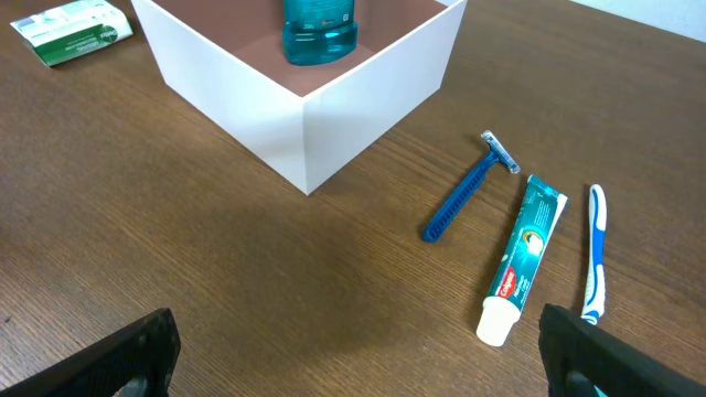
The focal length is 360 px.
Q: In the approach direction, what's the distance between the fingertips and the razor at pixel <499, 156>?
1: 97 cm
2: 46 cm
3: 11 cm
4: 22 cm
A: 4
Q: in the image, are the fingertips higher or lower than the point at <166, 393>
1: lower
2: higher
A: 2
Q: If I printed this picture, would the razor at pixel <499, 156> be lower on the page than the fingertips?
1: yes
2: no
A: 2
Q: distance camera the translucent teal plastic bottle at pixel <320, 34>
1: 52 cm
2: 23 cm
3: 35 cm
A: 3
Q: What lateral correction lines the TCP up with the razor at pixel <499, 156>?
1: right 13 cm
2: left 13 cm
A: 1
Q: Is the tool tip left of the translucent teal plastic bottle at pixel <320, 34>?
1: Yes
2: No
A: 2
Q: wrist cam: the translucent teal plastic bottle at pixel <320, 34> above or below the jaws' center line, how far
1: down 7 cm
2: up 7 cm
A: 2
